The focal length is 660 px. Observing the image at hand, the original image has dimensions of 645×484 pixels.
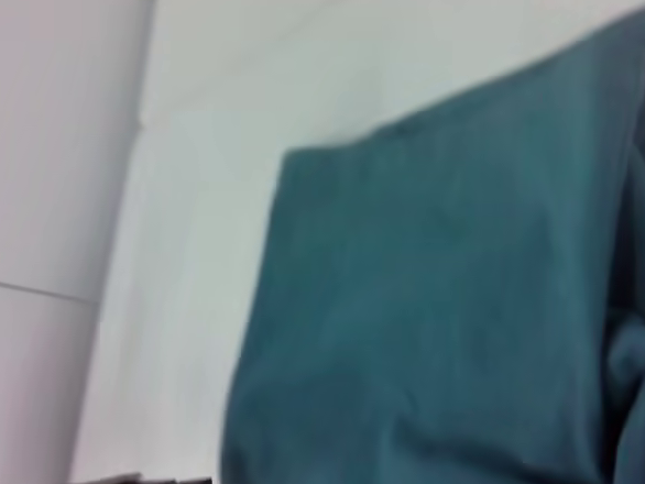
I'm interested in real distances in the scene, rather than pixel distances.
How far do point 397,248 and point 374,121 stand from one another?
8.7cm

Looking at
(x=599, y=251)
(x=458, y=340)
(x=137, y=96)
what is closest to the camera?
(x=599, y=251)

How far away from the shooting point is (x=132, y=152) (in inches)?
28.48

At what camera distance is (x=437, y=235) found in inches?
12.41

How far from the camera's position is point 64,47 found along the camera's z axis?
0.786 metres

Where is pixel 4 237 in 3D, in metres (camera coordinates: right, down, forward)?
(-0.352, -0.006, 0.744)

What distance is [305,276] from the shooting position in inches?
15.61

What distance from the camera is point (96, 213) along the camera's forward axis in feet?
2.625

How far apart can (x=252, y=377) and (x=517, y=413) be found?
196 millimetres

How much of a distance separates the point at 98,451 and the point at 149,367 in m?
0.118

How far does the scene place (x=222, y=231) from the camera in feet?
1.678

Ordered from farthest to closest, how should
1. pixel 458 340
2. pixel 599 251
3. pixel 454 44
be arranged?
pixel 454 44, pixel 458 340, pixel 599 251

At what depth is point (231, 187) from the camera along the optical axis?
1.688 ft

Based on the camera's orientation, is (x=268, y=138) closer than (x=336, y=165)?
No

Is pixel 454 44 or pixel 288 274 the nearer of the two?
pixel 454 44

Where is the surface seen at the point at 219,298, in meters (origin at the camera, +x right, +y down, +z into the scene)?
(-0.076, 0.042, 0.494)

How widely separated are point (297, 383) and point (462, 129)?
0.544 ft

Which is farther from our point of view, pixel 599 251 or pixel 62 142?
pixel 62 142

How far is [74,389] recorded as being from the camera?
71.7 cm

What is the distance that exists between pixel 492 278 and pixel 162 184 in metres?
0.423

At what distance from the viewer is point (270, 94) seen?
0.494 m

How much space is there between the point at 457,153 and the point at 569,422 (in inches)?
5.29

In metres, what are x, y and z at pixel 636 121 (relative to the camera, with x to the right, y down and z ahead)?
(0.113, -0.044, 0.243)
